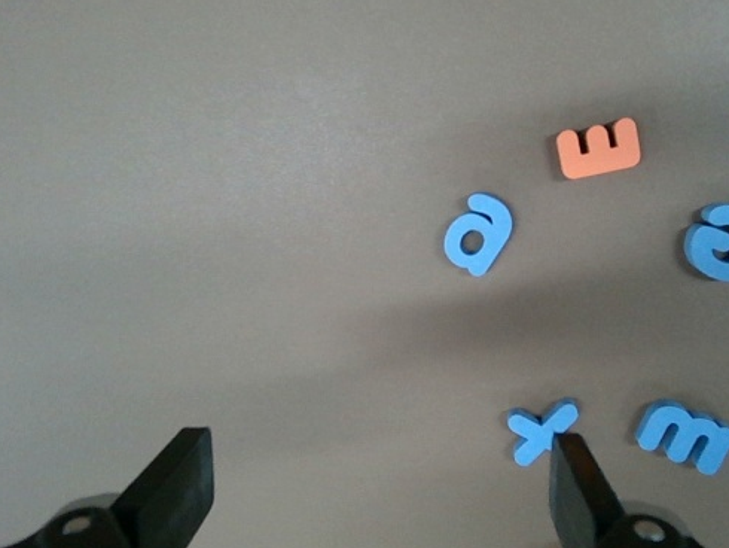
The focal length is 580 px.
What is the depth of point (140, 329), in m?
0.28
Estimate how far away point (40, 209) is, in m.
0.28
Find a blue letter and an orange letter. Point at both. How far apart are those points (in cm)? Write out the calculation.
Blue letter: pixel (491, 219), depth ~ 24.9 cm
Orange letter: pixel (600, 157), depth ~ 23.9 cm
Offset in the image plane ~ 5.1 cm
Depth offset = 24.9 - 23.9 = 1.0 cm
Distance = sqrt(offset in the image plane**2 + depth offset**2) = sqrt(5.1**2 + 1.0**2) = 5.2 cm
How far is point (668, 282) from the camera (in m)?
0.25
